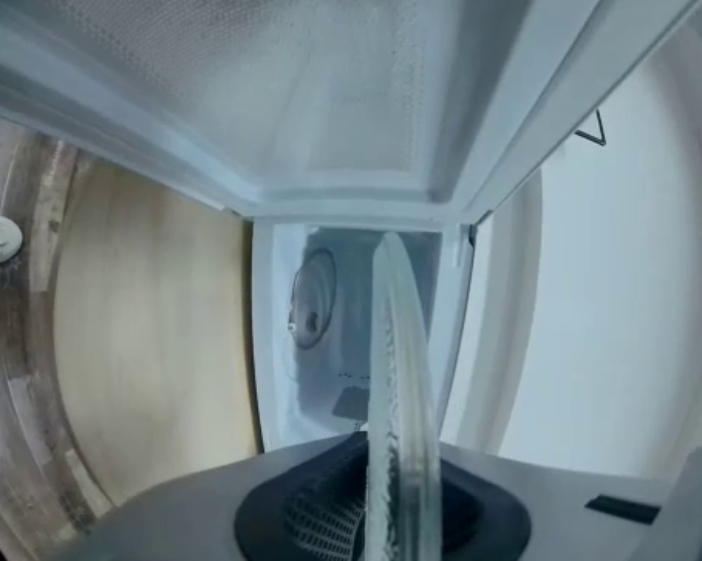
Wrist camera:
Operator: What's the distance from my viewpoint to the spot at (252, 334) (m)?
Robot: approx. 0.282 m
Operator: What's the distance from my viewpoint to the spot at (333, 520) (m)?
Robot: approx. 0.058 m
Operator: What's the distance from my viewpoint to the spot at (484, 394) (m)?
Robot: approx. 0.874 m
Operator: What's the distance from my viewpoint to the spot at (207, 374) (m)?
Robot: approx. 0.229 m
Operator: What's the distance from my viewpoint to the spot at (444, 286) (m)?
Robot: approx. 0.220 m
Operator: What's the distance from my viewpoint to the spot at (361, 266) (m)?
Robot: approx. 0.494 m
